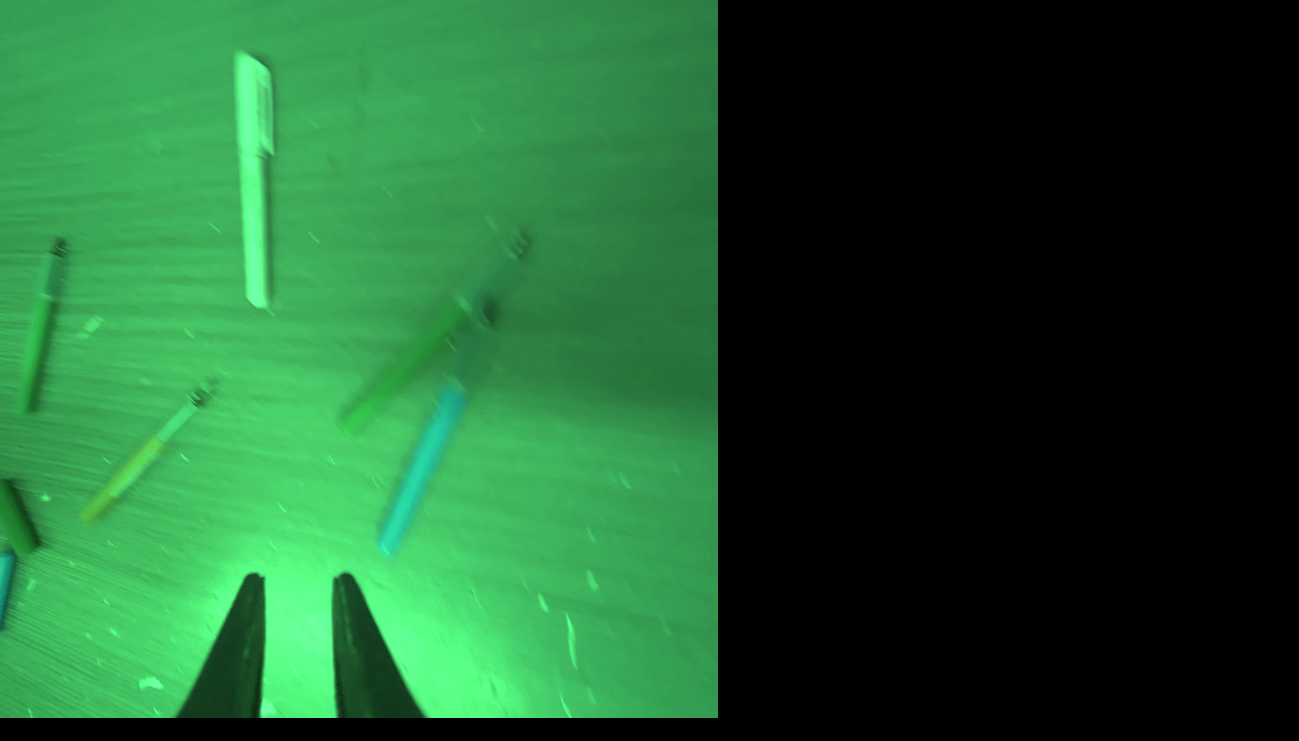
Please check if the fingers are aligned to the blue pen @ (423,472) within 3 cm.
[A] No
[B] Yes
A
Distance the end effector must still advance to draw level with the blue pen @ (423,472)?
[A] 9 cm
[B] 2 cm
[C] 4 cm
A
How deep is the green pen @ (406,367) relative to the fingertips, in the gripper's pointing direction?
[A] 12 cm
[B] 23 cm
A
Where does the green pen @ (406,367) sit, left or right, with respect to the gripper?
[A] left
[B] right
B
